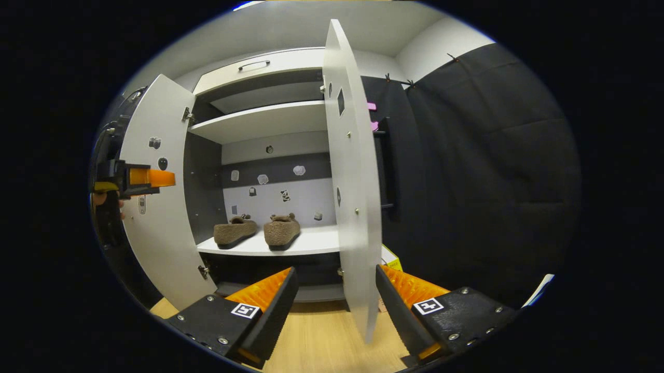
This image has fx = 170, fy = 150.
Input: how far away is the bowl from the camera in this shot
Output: No bowl in view, so I can't say.
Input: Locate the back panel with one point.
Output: x=290, y=199
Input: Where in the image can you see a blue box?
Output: I don't see a blue box.
